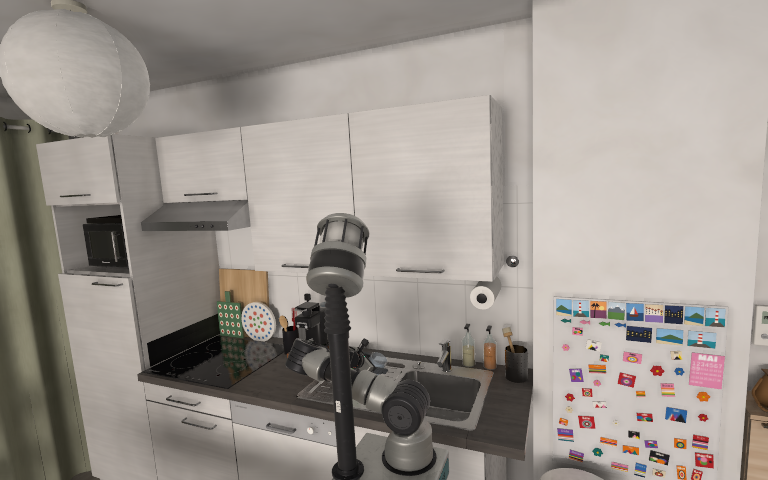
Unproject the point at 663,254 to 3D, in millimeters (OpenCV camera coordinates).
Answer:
(1046, 54, 1539)

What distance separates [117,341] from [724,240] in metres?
2.81

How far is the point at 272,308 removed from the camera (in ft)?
8.38

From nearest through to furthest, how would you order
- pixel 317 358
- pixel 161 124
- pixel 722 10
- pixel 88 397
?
pixel 317 358
pixel 722 10
pixel 88 397
pixel 161 124

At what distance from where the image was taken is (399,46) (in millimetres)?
1999

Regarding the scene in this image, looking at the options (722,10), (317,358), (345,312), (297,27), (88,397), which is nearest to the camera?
(345,312)

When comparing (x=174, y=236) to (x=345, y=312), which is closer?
(x=345, y=312)

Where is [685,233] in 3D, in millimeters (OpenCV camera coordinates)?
(1101, -24, 1502)

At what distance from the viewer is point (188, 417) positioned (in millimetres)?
2091

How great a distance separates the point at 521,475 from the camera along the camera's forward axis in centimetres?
208.9

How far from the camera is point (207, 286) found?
258.5 cm

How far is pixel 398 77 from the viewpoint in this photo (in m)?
2.02

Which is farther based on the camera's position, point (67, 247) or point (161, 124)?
point (161, 124)

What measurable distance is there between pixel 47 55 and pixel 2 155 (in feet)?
4.95

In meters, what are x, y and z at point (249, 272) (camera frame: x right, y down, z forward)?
(-0.836, 0.202, 2.555)

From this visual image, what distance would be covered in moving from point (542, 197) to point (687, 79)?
0.61 metres

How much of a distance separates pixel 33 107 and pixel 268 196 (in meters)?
0.91

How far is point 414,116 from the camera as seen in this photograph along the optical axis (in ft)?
5.46

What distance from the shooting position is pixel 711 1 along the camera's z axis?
4.512ft

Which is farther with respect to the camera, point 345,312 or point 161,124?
point 161,124

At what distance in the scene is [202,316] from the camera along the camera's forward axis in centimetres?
255.0

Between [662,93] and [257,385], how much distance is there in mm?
2067

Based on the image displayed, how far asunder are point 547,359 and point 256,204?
5.010 feet
